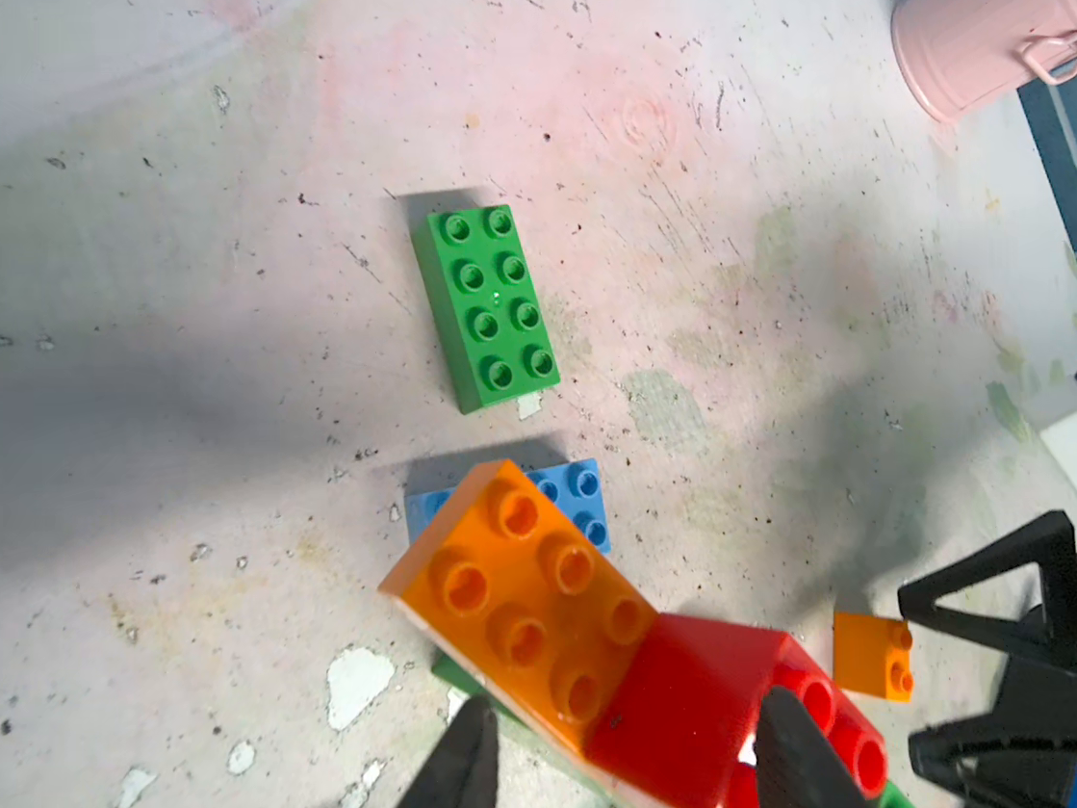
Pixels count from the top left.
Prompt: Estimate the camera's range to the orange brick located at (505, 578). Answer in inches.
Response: 4.7 inches.

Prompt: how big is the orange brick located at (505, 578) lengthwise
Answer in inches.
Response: 1.9 inches.

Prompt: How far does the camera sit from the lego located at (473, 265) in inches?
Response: 8.5 inches.

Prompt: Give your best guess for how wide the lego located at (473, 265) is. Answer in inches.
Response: 1.4 inches.

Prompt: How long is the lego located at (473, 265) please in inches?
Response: 2.4 inches.

